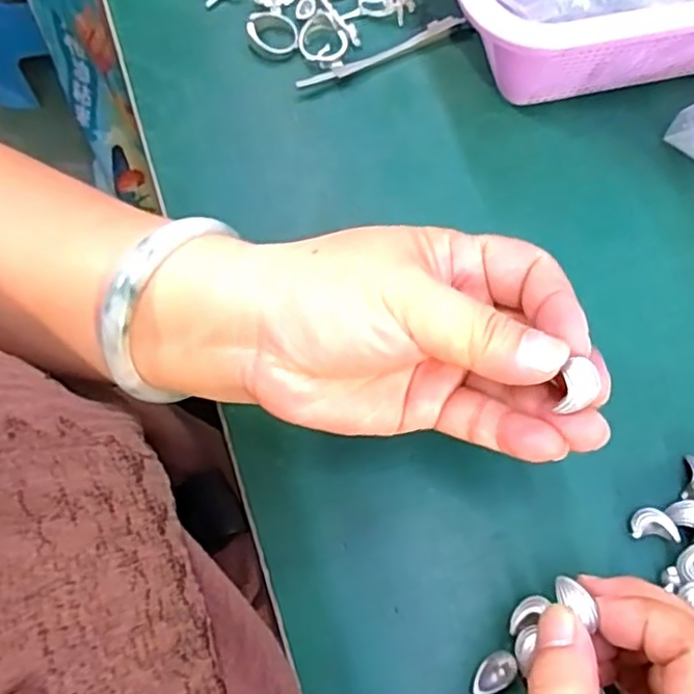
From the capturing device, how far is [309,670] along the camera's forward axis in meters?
0.28

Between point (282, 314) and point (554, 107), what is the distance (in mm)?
230

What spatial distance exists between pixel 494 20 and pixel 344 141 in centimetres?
10.4

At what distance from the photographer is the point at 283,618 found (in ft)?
0.93

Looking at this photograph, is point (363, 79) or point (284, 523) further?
point (363, 79)

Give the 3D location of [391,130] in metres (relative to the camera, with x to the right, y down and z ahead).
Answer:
(0.026, -0.115, 0.361)

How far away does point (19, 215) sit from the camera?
25.3cm

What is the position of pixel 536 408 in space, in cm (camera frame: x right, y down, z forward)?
(6.4, 2.0, 21.6)

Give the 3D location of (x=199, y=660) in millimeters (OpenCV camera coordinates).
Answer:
(-41, 91, 203)

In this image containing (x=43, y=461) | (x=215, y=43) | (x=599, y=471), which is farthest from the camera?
(x=215, y=43)

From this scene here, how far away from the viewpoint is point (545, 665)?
20.3cm

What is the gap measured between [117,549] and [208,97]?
9.87 inches

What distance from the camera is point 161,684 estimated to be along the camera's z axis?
7.32 inches

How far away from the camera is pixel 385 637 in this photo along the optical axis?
27.7 cm

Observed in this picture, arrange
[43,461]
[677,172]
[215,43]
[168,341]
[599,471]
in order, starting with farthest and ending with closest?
[215,43]
[677,172]
[599,471]
[168,341]
[43,461]

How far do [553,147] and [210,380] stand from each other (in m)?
0.23

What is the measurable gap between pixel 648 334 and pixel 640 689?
6.25 inches

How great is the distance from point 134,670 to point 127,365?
9.5 cm

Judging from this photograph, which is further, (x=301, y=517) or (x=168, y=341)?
(x=301, y=517)

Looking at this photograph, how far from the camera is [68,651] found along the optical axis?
0.18 metres

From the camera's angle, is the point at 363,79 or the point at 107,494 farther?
the point at 363,79

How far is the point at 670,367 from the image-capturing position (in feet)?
1.01

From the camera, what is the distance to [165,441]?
0.34 metres
